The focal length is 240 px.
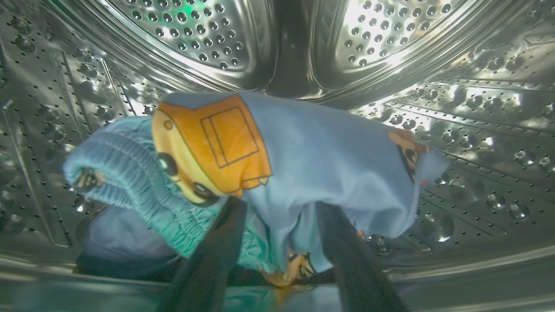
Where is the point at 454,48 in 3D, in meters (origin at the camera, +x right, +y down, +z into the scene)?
(0.190, -0.116, 0.237)

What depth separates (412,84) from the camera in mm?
271

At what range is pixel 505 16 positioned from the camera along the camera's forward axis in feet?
0.668

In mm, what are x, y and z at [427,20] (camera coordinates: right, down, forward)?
(159, -144, 235)

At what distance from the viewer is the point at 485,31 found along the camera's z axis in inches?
8.56

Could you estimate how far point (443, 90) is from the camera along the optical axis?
0.803 ft

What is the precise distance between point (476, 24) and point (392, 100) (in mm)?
109

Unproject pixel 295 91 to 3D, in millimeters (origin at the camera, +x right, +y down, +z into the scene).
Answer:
(24, -85, 306)

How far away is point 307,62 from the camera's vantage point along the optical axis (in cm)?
27.3

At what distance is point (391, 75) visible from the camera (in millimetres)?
279

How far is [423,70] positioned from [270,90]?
0.600 feet

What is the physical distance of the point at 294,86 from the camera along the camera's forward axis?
30.1cm

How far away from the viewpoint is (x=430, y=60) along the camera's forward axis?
9.88 inches

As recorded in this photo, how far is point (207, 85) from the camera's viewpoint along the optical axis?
275mm
